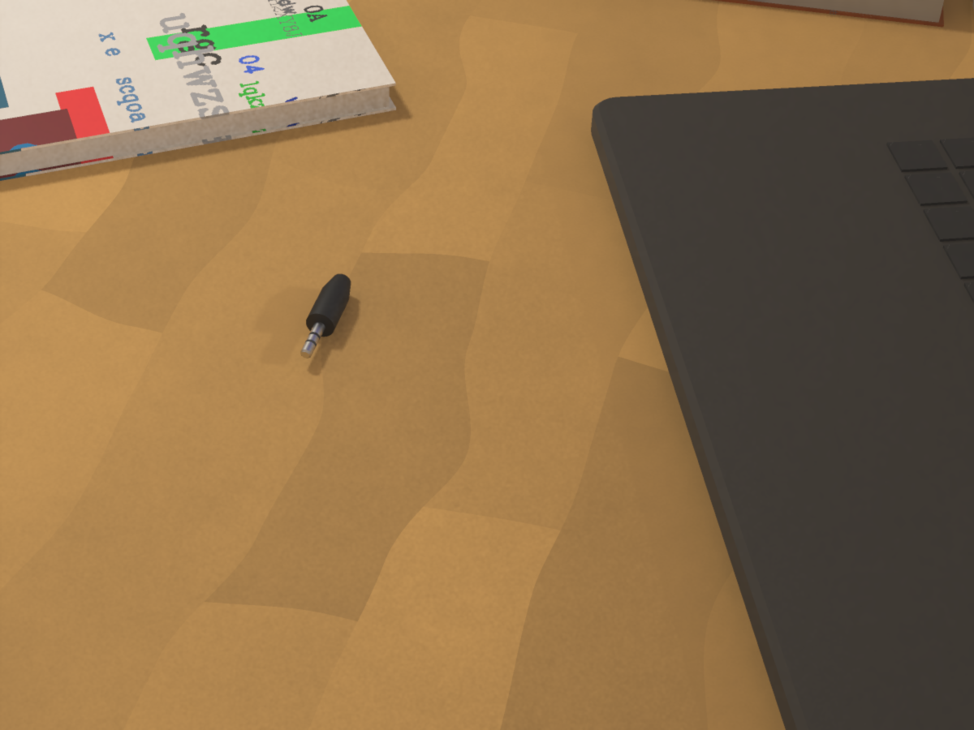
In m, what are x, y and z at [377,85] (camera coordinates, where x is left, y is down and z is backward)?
(0.039, -0.099, -0.590)

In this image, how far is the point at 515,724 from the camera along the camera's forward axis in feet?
1.323

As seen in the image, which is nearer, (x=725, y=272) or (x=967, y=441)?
(x=967, y=441)

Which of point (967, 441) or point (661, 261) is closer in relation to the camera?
point (967, 441)

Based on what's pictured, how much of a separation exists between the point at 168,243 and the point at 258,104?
0.229 feet

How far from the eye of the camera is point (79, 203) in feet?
1.814

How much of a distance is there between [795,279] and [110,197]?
0.226 m

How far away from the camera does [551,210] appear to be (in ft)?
1.829

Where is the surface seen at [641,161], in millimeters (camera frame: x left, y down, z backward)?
(-52, -68, -559)

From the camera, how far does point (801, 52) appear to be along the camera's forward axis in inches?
25.06

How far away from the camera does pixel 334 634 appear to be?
16.62 inches

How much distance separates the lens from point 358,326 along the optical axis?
1.676 feet

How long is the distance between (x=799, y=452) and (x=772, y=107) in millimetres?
172

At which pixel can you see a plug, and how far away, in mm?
[326, 311], 502 mm

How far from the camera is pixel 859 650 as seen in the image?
40.8 centimetres

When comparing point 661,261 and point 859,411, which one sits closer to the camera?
point 859,411

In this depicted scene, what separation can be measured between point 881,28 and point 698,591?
0.997 ft

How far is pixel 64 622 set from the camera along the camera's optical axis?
0.423 m
